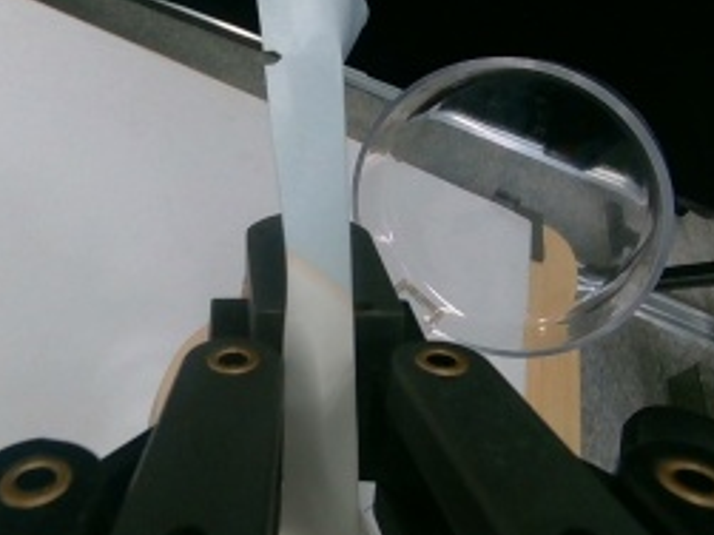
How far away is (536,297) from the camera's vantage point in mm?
393

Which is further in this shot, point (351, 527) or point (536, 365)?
point (536, 365)

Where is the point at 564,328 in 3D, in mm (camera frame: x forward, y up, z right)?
(175, -16, 54)

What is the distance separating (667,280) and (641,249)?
138.3cm

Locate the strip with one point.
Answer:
[311,112]

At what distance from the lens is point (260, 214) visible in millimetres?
334

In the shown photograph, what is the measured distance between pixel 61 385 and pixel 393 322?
0.198 m

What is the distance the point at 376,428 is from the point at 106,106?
30.9 centimetres

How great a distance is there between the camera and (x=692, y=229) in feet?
5.526

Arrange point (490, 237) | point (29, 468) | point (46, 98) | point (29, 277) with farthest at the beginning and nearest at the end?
point (490, 237) → point (46, 98) → point (29, 277) → point (29, 468)

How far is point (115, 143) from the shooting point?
32.2cm

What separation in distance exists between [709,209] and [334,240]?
1669 millimetres

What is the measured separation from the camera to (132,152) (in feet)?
1.061

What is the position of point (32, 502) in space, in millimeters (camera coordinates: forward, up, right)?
(54, -22, -31)

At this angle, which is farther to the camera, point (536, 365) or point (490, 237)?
point (490, 237)

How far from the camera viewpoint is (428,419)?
7.0 centimetres

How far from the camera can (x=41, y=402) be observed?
22.9 centimetres

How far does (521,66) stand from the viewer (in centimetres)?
15.2
